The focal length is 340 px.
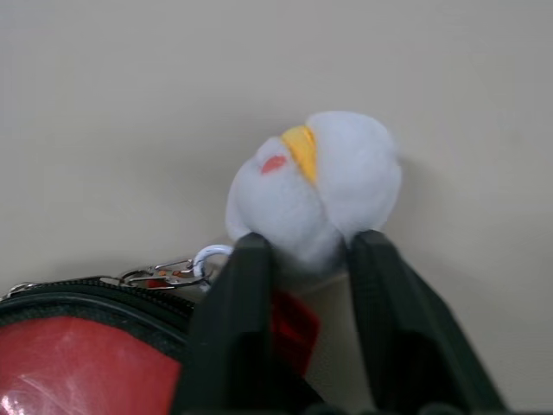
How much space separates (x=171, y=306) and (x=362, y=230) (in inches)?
2.26

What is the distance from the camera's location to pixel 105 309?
0.313 ft

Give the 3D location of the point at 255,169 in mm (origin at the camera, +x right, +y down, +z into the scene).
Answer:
(-5, -11, 93)

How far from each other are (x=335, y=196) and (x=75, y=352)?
84mm

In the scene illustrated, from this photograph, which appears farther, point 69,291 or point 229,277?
point 69,291

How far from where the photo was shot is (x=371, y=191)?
0.293ft

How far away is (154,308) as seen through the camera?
0.313 feet

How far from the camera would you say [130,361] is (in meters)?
0.093

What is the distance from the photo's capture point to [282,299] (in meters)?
0.092

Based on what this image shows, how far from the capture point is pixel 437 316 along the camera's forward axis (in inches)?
2.65

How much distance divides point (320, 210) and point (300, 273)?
1.8 cm

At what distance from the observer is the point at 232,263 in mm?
76

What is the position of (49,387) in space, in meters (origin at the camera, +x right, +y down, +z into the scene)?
(-0.062, 0.050, 0.094)

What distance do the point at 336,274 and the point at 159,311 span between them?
5.0 centimetres

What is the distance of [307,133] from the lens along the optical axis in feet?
0.305
